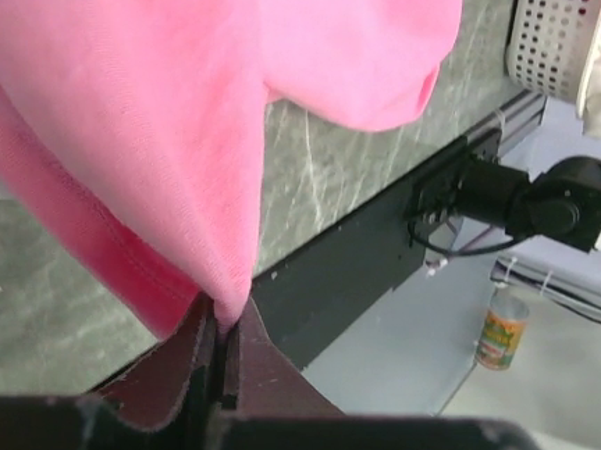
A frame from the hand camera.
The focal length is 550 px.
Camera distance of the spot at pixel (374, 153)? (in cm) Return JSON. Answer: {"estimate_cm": 43.3}
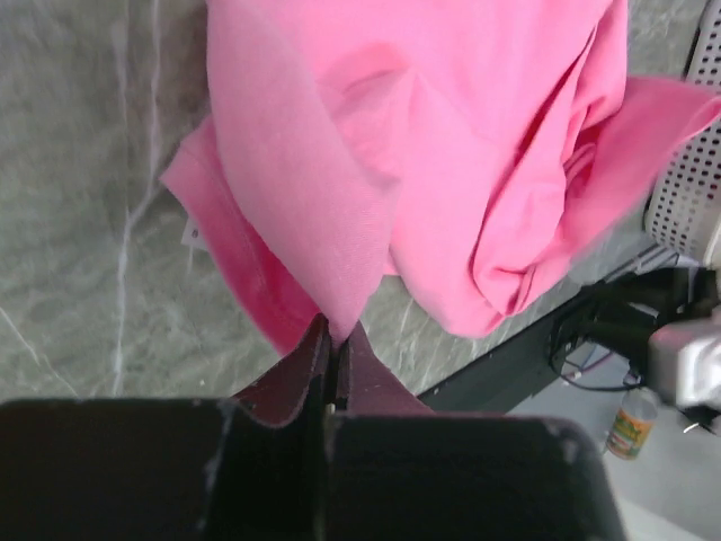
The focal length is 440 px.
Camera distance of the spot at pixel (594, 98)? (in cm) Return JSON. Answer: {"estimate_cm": 30.5}
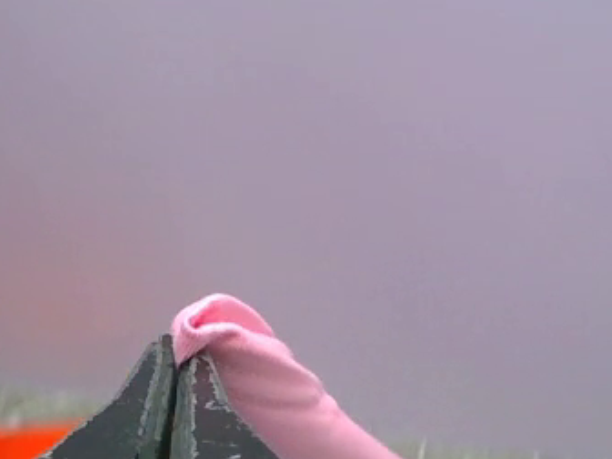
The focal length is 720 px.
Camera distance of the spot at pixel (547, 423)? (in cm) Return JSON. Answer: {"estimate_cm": 90.8}
